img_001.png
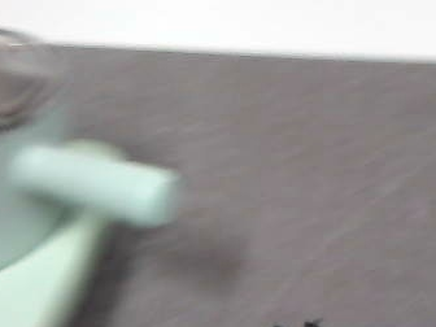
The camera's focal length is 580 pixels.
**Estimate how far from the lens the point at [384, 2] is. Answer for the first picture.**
715 mm.

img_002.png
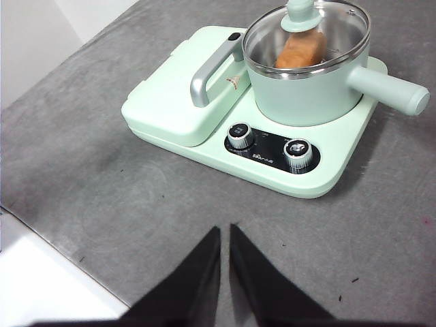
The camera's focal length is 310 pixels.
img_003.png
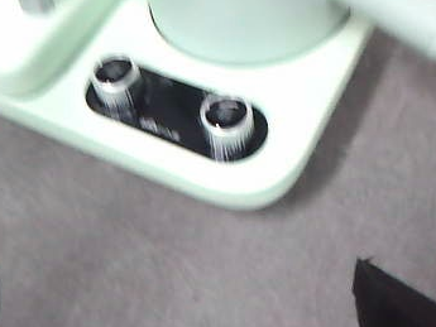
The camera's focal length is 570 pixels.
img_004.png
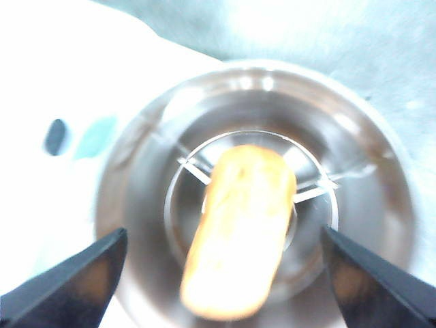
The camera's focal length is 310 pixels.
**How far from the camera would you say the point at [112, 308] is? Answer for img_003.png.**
368 mm.

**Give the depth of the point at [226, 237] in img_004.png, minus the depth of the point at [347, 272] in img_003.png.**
-222 mm.

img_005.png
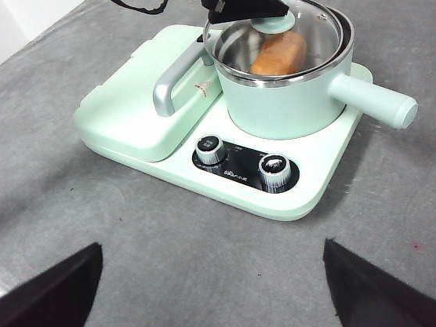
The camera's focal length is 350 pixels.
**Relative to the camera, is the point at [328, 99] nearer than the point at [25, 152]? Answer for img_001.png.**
Nope.

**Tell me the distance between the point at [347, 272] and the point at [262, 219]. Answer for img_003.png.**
65 mm.

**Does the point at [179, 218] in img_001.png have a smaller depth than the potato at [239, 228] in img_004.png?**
Nope.

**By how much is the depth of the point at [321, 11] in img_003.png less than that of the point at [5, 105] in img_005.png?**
341 mm.

